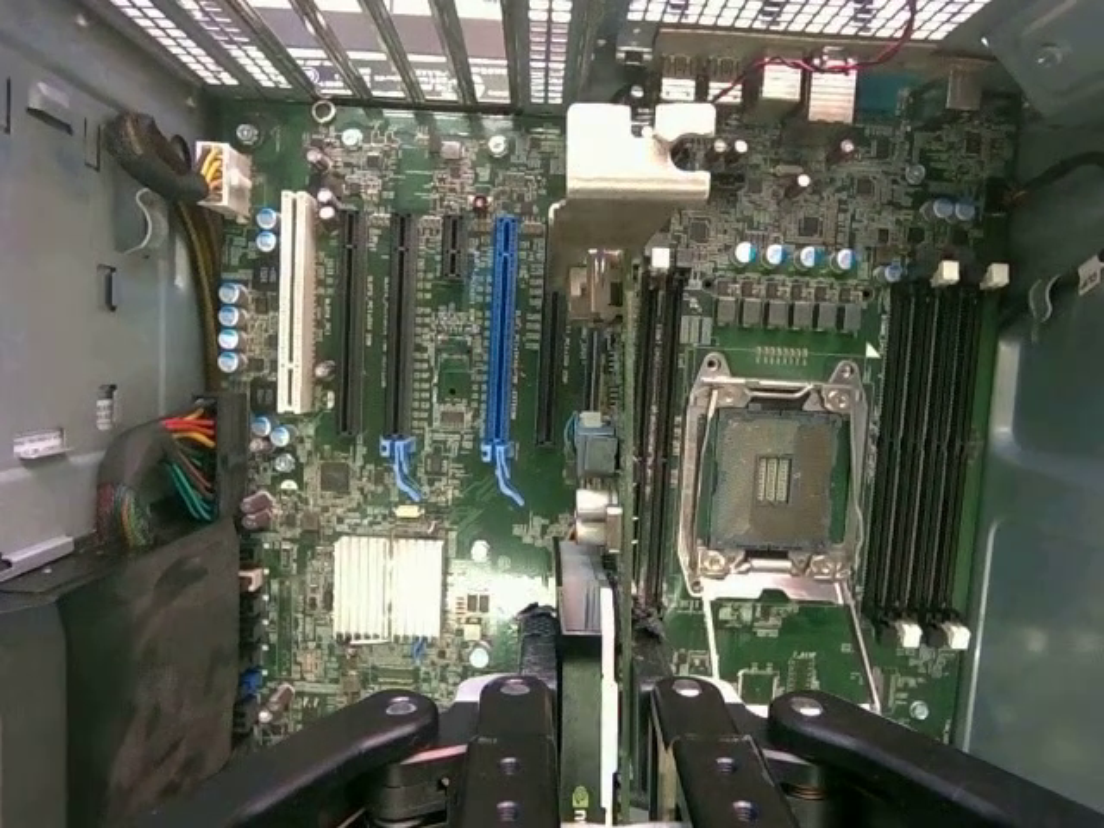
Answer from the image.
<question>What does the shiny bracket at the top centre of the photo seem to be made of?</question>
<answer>Silver-coloured metal</answer>
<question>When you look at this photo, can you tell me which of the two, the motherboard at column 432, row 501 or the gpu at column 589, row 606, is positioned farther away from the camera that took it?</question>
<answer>For the motherboard at column 432, row 501 versus the gpu at column 589, row 606, the deeper object is the motherboard.</answer>
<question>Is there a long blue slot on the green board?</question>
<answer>Yes, there is a long blue slot on the board.</answer>
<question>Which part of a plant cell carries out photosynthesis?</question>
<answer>The chloroplast</answer>
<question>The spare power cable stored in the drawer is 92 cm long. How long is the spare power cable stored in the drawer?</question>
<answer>92 cm</answer>
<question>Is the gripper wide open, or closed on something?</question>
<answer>The gripper is closed on a circuit card.</answer>
